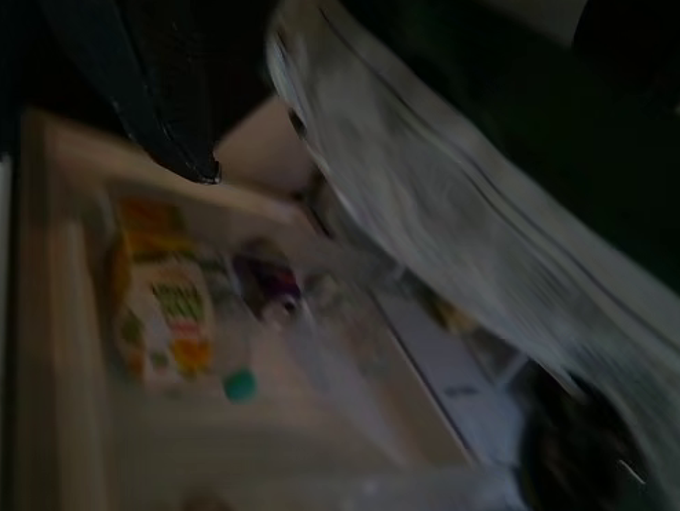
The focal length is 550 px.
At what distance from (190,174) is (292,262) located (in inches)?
23.58

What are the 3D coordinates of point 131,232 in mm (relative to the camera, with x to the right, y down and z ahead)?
(-208, -23, 538)

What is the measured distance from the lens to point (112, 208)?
558 mm

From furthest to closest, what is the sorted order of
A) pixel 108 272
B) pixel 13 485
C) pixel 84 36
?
pixel 108 272 > pixel 13 485 > pixel 84 36

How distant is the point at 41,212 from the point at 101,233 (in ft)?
0.268

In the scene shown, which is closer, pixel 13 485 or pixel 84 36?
pixel 84 36

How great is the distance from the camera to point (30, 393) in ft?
1.395

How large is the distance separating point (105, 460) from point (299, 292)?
12.60 inches

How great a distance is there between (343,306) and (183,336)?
0.974 feet

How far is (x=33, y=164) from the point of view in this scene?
64.9cm

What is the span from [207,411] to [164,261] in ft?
0.495

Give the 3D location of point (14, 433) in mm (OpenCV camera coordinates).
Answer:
(-241, 131, 398)

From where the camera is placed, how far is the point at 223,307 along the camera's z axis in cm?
59.9

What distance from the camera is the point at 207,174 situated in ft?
0.361

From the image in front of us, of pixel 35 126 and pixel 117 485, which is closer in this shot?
pixel 117 485

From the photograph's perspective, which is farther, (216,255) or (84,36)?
(216,255)

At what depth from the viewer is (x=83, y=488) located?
0.379 meters

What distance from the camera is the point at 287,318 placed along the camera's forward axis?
25.74 inches

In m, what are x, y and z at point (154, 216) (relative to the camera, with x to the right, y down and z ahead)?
(-0.197, -0.041, 0.573)

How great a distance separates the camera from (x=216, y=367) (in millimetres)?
523

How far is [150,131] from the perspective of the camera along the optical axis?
0.091m

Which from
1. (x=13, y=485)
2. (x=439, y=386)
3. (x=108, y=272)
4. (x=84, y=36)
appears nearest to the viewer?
(x=84, y=36)

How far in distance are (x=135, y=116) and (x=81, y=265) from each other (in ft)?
1.587
